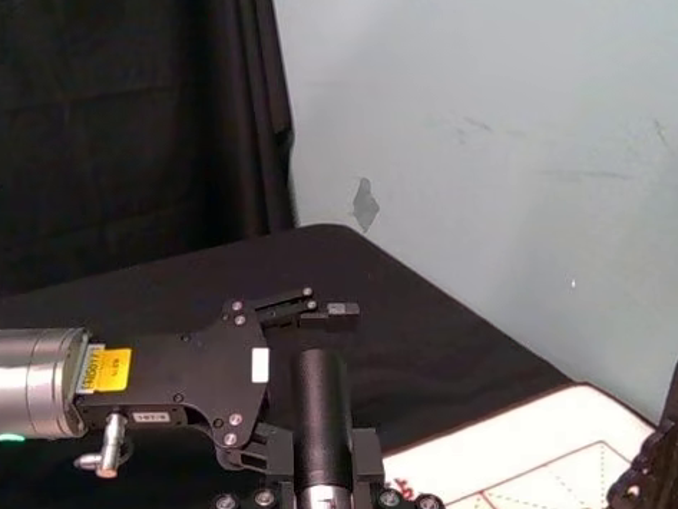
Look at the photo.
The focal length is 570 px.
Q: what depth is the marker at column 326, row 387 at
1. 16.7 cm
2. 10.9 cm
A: 1.
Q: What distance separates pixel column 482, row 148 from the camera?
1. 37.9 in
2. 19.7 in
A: 2.
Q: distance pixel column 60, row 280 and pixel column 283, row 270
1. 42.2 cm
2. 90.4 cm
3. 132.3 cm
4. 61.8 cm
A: 1.
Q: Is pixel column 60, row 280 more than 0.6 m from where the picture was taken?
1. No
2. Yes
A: 2.
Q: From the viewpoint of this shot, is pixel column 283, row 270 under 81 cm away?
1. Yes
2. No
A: 1.
